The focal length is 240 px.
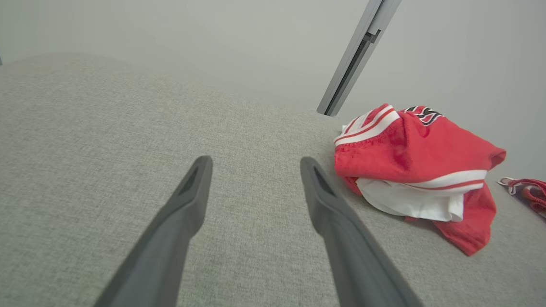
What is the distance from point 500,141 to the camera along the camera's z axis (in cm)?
80.5

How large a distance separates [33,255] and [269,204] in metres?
0.162

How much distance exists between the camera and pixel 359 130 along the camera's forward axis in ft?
0.851

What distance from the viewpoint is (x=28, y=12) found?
21.36 inches

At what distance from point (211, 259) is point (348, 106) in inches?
26.39

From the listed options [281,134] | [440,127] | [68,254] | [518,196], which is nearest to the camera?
[68,254]

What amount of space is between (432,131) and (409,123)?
30mm

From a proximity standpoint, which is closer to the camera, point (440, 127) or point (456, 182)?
point (456, 182)

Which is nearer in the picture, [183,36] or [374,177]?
[374,177]

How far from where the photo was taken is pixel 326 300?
0.163 metres

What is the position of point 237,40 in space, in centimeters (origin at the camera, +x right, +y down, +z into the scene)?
(-9.4, -29.4, 59.9)

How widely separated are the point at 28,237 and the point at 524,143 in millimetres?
1251

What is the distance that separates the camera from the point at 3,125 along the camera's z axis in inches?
7.44

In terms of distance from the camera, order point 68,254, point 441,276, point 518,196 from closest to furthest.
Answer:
point 68,254 → point 441,276 → point 518,196

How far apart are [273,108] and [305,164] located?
0.913 ft

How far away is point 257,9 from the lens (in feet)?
1.829

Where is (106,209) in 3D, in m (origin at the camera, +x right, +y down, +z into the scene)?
(-0.119, 0.040, 0.162)

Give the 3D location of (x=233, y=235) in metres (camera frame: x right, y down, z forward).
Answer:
(-0.030, 0.062, 0.176)

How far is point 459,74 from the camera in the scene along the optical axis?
66.8 cm

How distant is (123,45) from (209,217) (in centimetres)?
64.9

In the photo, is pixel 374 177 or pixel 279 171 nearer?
pixel 374 177

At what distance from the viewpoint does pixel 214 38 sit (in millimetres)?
595

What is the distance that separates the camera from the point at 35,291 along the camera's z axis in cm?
11.7
